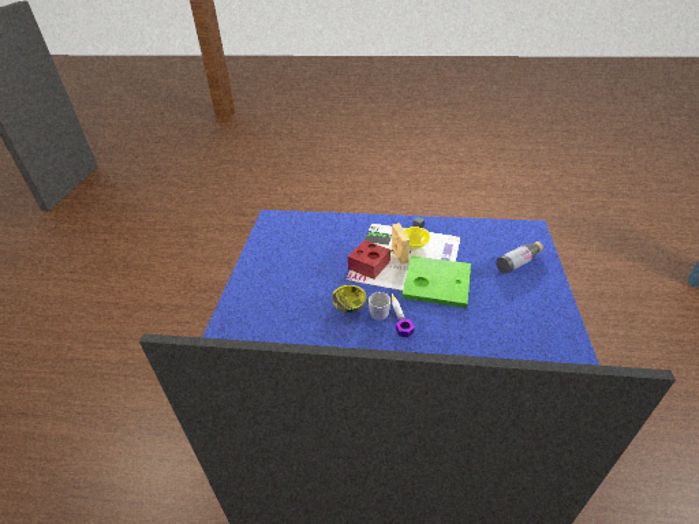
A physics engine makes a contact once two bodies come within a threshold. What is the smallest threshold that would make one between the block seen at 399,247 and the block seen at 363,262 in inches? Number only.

1

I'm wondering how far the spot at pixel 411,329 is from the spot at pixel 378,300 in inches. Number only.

5

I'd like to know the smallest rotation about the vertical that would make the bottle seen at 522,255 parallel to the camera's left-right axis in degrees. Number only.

33

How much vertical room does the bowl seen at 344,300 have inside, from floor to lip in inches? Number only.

1

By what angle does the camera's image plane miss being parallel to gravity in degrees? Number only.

40

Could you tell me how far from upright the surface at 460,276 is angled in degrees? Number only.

89

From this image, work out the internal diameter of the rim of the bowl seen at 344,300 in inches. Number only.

3

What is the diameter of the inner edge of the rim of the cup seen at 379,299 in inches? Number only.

2

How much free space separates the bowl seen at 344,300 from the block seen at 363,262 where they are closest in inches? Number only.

3

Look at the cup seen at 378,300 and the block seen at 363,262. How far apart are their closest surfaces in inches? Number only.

4

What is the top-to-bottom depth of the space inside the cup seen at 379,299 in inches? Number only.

2

